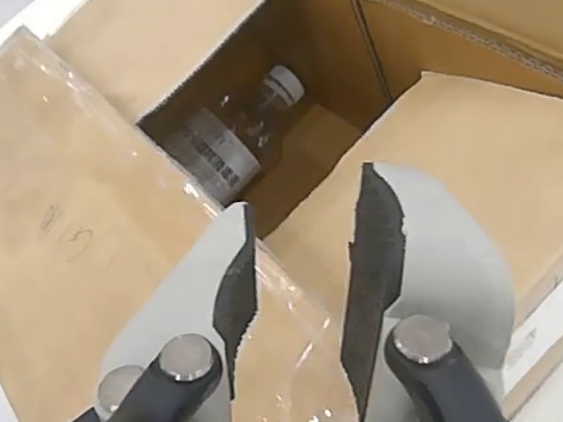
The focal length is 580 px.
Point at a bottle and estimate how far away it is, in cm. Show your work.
Pixel: (231, 138)
Edge pixels: (219, 100), (274, 163)
Size in pixels = √((274 − 219)² + (163 − 100)²) = 84 px
Physical size ≈ 5.9 cm
Depth = focal length × physical size ÷ size in pixels = 580 × 5.9 ÷ 84 = 40.7 cm
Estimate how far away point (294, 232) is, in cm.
25.8
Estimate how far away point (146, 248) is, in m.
0.226
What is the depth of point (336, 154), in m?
0.414
